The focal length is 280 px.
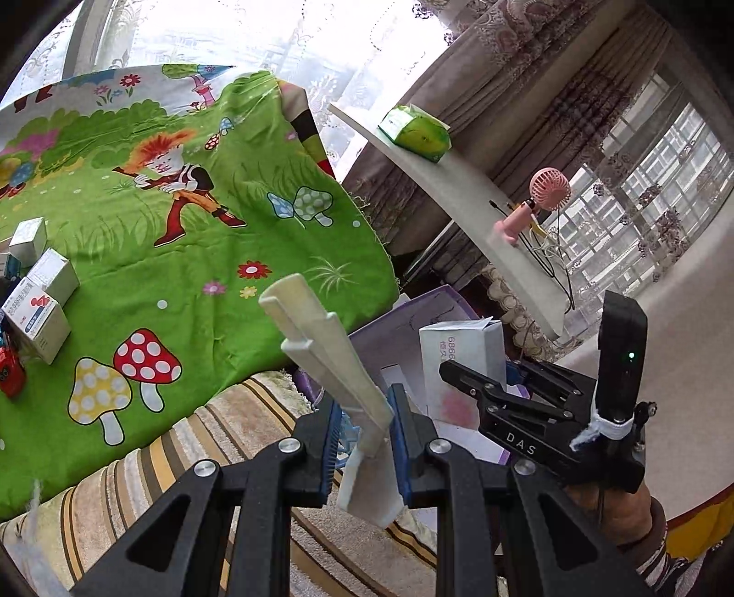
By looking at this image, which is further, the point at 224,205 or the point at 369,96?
the point at 369,96

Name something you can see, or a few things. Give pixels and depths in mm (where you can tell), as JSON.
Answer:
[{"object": "carton", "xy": [460, 341], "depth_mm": 209}, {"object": "purple box", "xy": [367, 340]}]

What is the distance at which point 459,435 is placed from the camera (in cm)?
38.4

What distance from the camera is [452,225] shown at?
2.501 feet

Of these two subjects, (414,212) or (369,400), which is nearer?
(369,400)

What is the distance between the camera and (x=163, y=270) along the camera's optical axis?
0.742 ft

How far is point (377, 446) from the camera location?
0.100 metres

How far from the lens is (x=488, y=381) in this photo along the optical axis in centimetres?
18.3

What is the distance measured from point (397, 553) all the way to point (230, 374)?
17.6 cm

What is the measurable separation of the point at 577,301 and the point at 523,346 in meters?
0.438

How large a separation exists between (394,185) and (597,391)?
1.050m

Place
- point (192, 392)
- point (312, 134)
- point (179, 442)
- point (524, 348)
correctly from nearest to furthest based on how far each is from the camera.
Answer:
point (179, 442) → point (192, 392) → point (312, 134) → point (524, 348)

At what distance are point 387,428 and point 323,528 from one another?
0.071 metres

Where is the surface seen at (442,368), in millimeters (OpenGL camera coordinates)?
(64, -41, -216)

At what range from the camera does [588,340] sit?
3.692ft

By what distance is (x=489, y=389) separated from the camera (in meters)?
0.173

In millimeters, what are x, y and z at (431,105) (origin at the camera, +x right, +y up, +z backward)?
(216, 658, -681)

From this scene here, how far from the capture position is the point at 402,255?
1.417 meters
